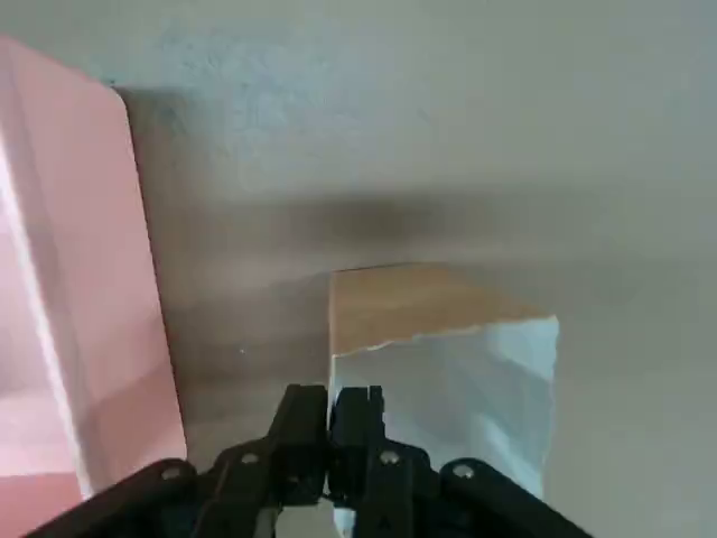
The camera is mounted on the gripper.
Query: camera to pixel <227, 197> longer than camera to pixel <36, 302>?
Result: yes
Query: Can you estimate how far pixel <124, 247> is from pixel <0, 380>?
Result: 131 mm
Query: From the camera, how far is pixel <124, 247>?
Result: 202 mm
